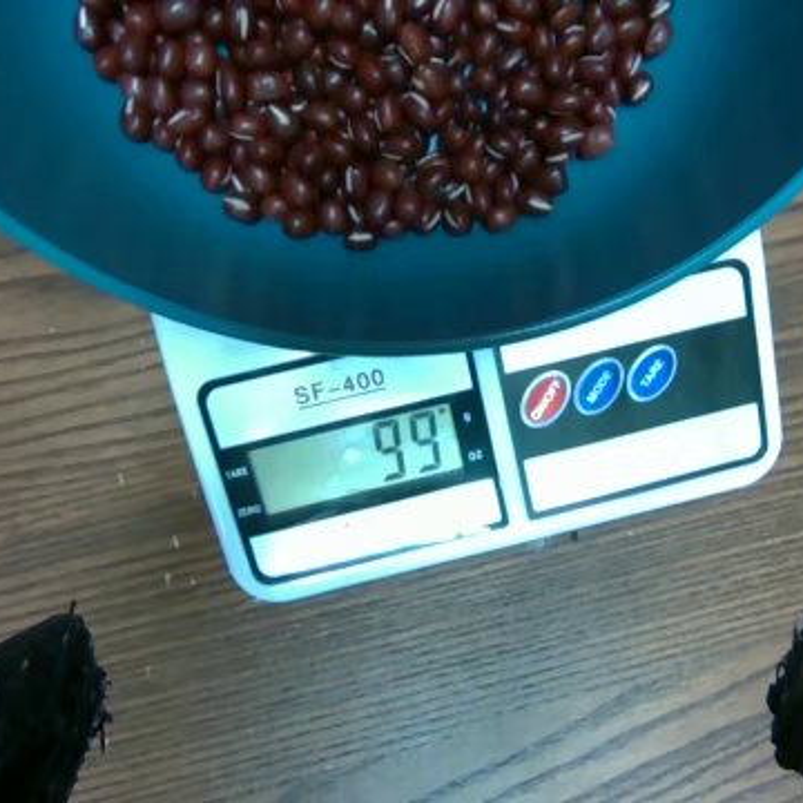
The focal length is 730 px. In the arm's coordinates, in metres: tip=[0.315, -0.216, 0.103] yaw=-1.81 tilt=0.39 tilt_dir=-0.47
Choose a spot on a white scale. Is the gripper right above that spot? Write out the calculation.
White scale: pixel (391, 465)
Spot straight below the gripper: (419, 505)
Offset right in the picture ~ -0.007 m
Offset up in the picture ~ 0.011 m
Picture right, in the arm's axes = (cos(yaw), sin(yaw)) = (cos(-1.81), sin(-1.81)) = (-0.237, -0.972)
Picture up, in the arm's axes = (-sin(yaw), cos(yaw)) = (0.972, -0.237)
Move = offset right * picture right + offset up * picture up = -0.007 * (-0.237, -0.972) + 0.011 * (0.972, -0.237) = (0.012, 0.004) m
New position = tip + move = (0.315, -0.216) + (0.012, 0.004) = (0.327, -0.212) m
Length of the move = sqrt(0.012**2 + 0.004**2) = 0.013 m
Lined up (within 0.02 m)? 0.013 < 0.02, so yes
